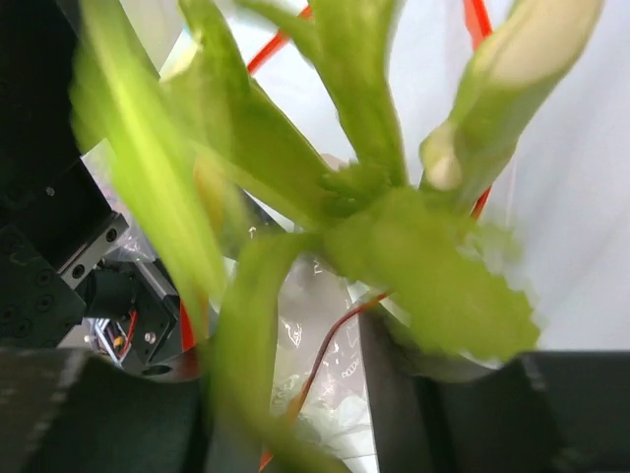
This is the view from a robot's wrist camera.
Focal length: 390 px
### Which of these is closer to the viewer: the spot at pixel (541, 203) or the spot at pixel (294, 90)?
spot at pixel (541, 203)

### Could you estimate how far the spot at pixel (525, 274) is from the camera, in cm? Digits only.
29.8

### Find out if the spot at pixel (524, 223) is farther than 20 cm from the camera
Yes

